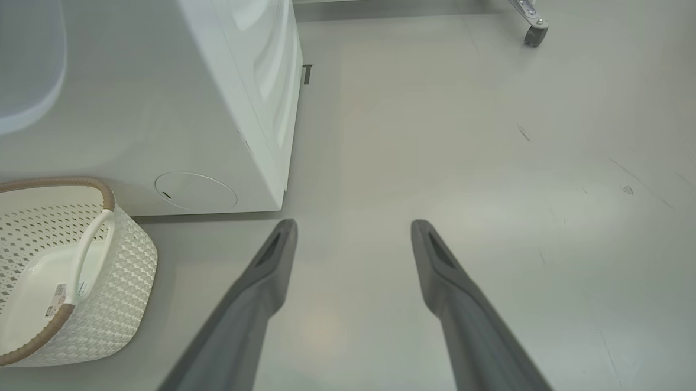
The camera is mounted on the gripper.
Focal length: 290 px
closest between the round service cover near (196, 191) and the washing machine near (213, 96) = the washing machine
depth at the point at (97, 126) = 293 mm
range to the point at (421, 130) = 587 mm
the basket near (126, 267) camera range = 353 mm
